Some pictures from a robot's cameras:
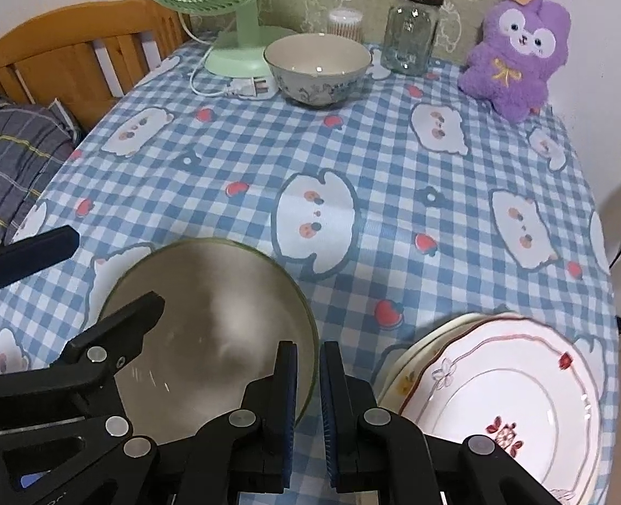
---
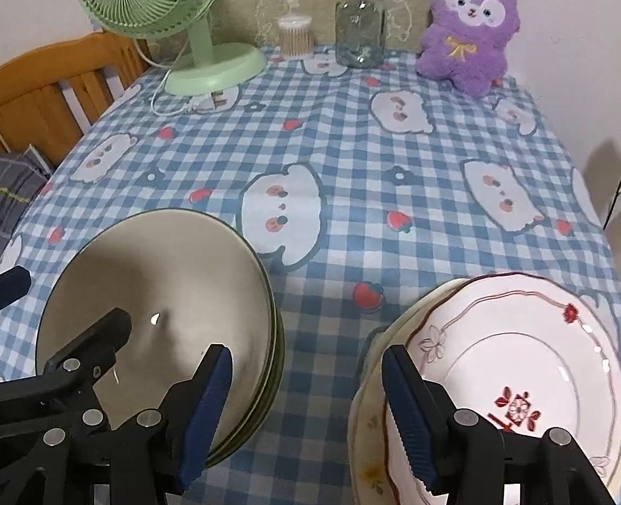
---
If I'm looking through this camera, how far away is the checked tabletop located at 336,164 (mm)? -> 332 mm
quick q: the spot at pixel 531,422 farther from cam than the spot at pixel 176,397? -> yep
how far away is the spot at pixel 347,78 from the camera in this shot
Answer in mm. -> 442 mm
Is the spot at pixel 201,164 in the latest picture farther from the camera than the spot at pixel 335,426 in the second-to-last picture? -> yep
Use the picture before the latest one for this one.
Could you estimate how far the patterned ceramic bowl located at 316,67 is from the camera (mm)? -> 393 mm
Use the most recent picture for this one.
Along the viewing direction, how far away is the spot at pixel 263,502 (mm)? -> 166 mm
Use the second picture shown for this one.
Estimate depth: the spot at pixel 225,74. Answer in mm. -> 439 mm
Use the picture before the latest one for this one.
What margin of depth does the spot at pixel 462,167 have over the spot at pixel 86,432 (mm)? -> 293 mm
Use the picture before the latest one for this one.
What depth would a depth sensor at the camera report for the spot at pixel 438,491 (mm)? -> 50 mm
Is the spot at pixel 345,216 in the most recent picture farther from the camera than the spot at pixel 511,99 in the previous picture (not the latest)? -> nope
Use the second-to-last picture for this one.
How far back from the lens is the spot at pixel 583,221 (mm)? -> 325 mm
